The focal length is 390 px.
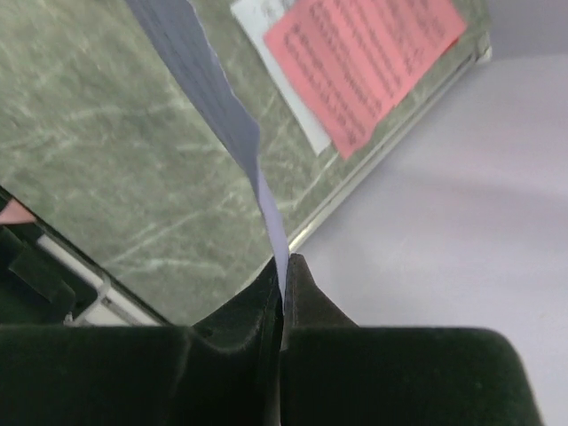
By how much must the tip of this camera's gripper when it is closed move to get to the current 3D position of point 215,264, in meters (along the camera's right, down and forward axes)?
(-0.086, 0.046, 0.329)

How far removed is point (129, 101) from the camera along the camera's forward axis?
38.0 centimetres

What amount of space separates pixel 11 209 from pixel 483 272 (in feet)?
1.529

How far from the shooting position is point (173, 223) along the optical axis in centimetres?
43.7

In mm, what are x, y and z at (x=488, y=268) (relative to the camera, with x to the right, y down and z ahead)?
(221, 60, 404)

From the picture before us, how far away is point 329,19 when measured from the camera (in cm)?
47.2

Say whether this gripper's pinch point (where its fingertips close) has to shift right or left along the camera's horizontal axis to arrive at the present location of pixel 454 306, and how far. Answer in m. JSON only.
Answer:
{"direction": "right", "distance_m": 0.178}

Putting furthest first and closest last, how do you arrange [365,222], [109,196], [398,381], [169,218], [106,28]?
[365,222] > [169,218] > [109,196] > [106,28] > [398,381]

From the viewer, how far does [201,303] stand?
19.03 inches

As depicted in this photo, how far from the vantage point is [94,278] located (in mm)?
400

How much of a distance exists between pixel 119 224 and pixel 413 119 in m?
0.449

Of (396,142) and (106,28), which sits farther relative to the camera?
(396,142)

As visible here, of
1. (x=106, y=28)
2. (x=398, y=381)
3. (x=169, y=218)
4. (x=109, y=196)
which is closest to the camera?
(x=398, y=381)

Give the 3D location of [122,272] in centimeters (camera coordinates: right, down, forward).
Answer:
(-17.2, 6.4, 42.1)

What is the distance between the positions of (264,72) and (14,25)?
23.4 centimetres

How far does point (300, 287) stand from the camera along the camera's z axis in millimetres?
102

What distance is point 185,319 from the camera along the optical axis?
1.564ft

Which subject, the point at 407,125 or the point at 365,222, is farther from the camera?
the point at 407,125

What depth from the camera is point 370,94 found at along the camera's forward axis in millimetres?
538

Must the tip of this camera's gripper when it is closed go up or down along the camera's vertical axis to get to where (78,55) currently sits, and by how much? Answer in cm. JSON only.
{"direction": "up", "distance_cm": 15.9}

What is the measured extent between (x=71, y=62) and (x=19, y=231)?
0.156 meters

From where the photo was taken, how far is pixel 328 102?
1.655ft

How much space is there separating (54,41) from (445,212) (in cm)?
46.0

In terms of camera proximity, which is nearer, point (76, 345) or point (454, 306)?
point (76, 345)

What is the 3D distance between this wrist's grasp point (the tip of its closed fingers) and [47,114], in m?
0.308

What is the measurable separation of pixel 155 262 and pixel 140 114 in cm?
16.0

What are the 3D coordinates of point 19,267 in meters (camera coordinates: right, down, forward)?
(-0.165, 0.034, 0.246)
